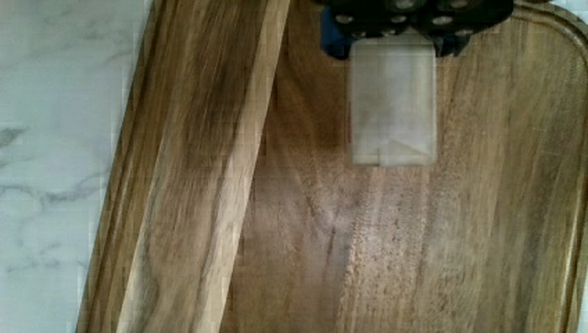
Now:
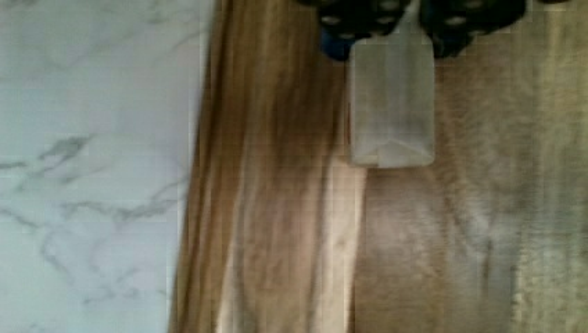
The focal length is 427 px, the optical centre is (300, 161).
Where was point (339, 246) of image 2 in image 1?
[228, 229]
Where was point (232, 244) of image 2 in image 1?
[143, 225]
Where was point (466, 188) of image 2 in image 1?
[321, 190]
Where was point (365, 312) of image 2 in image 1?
[243, 278]
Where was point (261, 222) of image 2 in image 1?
[168, 209]
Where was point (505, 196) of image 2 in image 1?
[346, 197]
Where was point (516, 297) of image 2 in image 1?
[348, 268]
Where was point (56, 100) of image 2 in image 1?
out of view
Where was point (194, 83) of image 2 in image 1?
[120, 94]
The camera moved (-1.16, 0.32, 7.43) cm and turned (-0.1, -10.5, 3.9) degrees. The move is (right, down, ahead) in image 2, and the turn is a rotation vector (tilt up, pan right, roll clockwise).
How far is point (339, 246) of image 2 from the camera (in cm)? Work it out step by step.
Same point in image 1: (228, 229)
Lens distortion: small
Corrected for the turn = (228, 229) rotated by (0.1, 10.5, -3.9) degrees = (312, 229)
Shift in x = 312 - 339 = -27 px
Pixels from centre = 312 - 300 = 12 px
Depth = (focal length * move right - pixels from centre * move ahead) / shift = (427 * (-1.16) - 12 * 7.43) / (-27) = (-495.32 - 89.16) / (-27) = -584.48 / (-27) = 21.6 cm
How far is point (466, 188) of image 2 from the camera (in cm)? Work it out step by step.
Same point in image 1: (321, 190)
Lens distortion: small
Corrected for the turn = (321, 190) rotated by (0.1, 10.5, -3.9) degrees = (403, 186)
Shift in x = 403 - 466 = -63 px
Pixels from centre = 403 - 300 = 103 px
Depth = (focal length * move right - pixels from centre * move ahead) / shift = (427 * (-1.16) - 103 * 7.43) / (-63) = (-495.32 - 765.29) / (-63) = -1260.61 / (-63) = 20.0 cm
